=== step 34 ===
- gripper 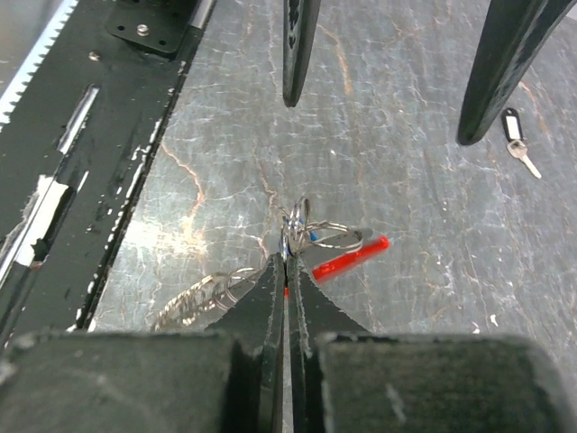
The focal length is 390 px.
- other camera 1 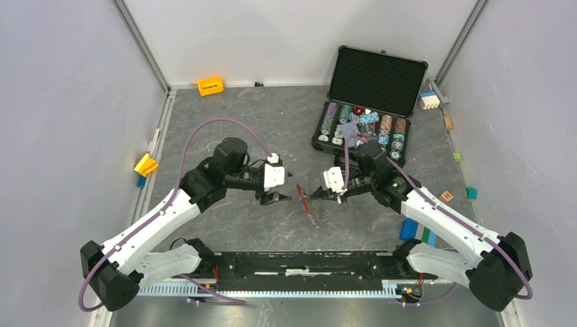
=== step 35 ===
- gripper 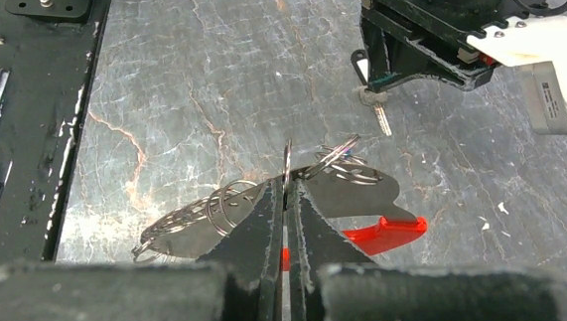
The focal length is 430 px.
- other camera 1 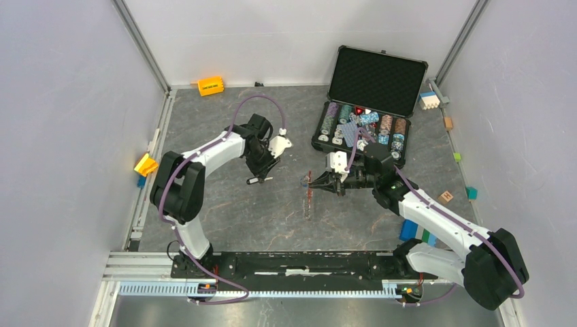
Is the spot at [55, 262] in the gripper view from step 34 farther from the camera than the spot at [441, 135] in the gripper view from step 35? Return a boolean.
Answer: false
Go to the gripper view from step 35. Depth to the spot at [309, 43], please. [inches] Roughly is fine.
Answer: 16
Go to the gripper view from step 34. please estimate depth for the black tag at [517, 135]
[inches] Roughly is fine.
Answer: 18
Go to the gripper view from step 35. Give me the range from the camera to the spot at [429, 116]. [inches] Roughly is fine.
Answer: 15
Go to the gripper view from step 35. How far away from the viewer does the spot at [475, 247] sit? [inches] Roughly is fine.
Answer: 14
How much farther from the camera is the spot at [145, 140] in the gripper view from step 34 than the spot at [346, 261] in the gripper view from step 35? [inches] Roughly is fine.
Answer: 11
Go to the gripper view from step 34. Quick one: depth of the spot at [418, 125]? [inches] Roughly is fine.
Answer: 17
